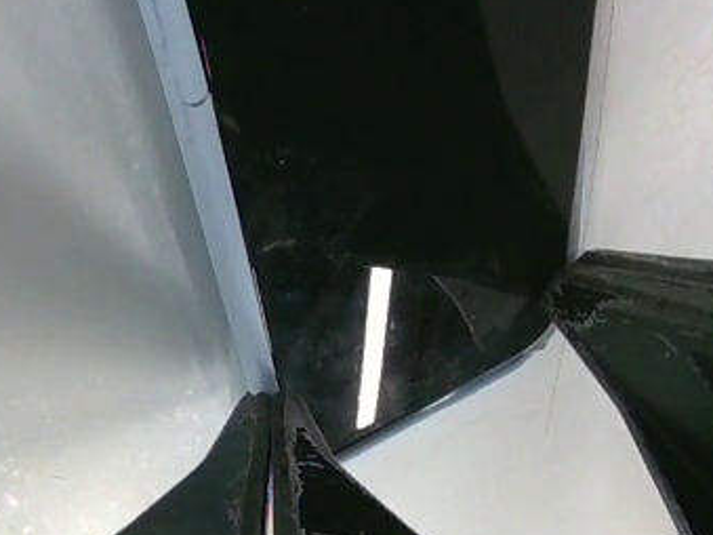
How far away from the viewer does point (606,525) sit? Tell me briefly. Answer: The depth is 272 millimetres.
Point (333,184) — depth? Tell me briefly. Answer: Point (333,184) sits about 134 millimetres away.
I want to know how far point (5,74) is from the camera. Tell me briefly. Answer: Looks like 107 millimetres.
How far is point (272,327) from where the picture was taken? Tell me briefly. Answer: Point (272,327) sits about 141 millimetres away.
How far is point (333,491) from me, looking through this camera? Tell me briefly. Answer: Maybe 96 millimetres.
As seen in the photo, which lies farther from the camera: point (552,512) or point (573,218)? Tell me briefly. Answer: Point (552,512) is further.
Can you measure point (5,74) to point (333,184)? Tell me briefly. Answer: Somewhere around 52 millimetres.
